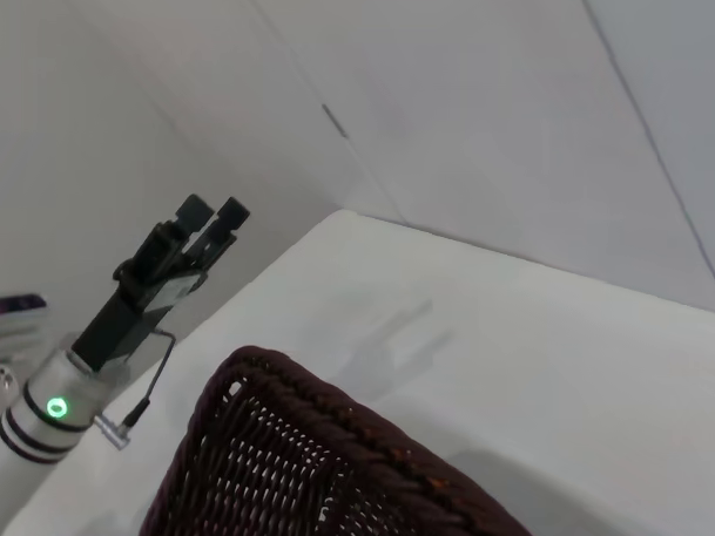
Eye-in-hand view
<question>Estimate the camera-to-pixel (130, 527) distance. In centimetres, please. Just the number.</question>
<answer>64.0</answer>
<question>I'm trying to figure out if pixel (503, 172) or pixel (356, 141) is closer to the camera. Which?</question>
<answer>pixel (503, 172)</answer>
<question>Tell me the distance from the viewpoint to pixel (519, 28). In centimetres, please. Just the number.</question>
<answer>37.8</answer>
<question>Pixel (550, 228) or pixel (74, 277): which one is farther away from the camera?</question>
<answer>pixel (74, 277)</answer>
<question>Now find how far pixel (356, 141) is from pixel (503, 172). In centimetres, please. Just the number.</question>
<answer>21.0</answer>
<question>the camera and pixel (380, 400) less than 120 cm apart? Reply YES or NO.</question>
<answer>YES</answer>
